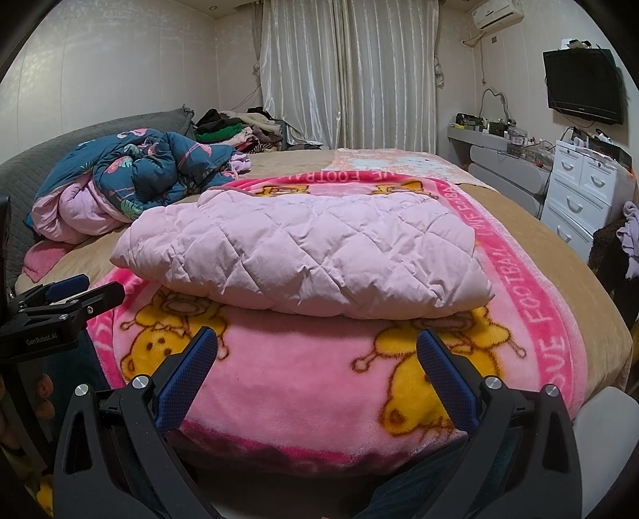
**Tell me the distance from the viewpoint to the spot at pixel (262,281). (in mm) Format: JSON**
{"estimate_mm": 282}

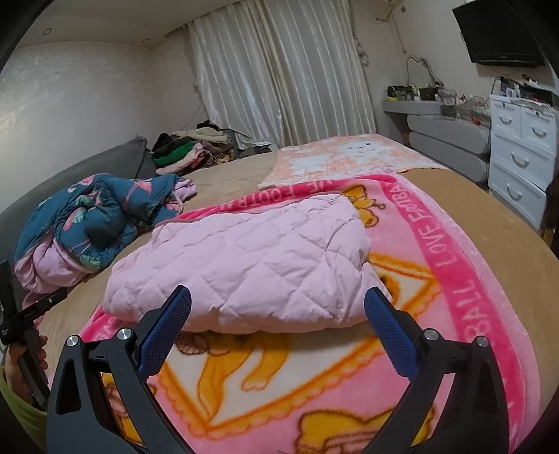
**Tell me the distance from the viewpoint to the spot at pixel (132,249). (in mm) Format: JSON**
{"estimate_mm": 785}

